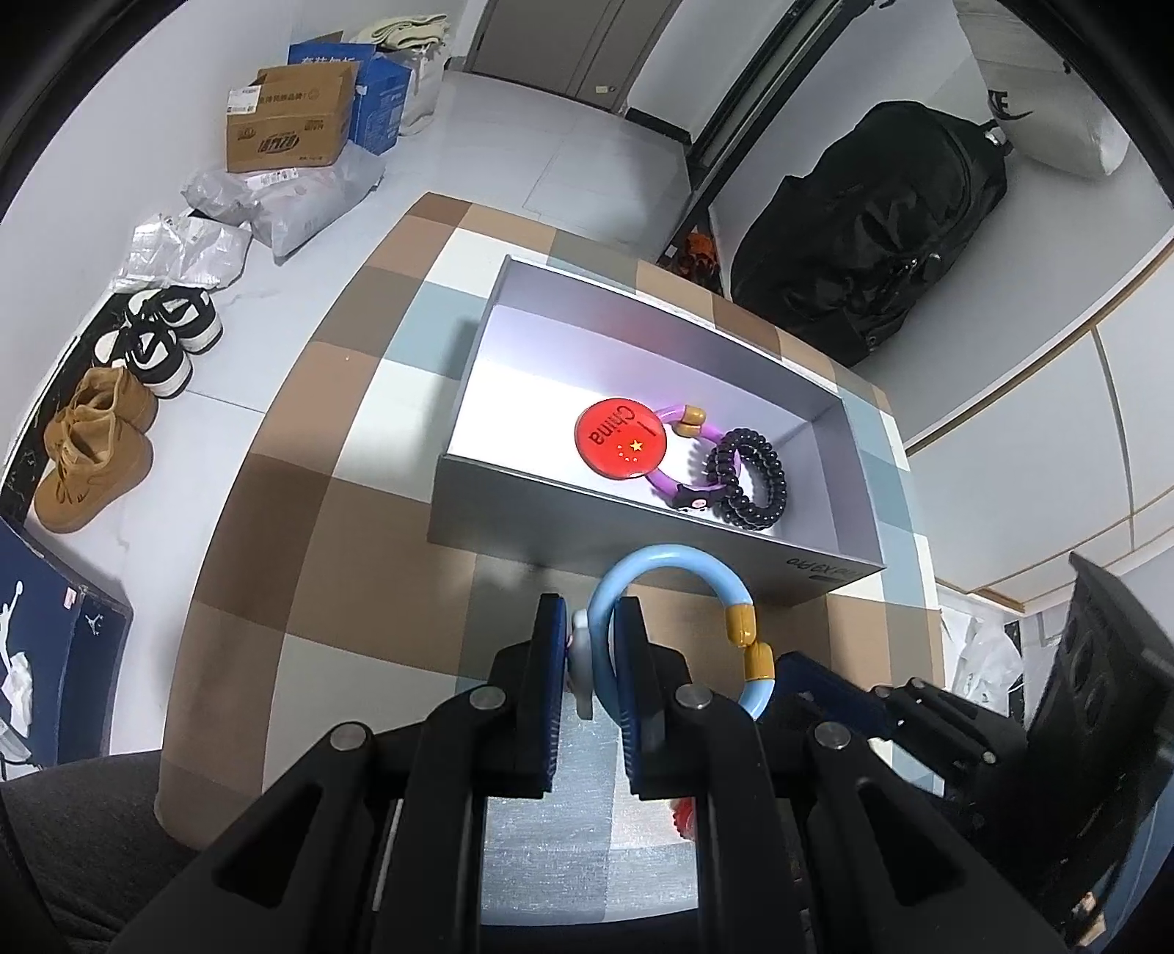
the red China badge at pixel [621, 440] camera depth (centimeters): 20
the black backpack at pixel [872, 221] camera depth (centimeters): 35
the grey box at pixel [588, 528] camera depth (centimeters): 14
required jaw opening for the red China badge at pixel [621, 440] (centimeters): 4
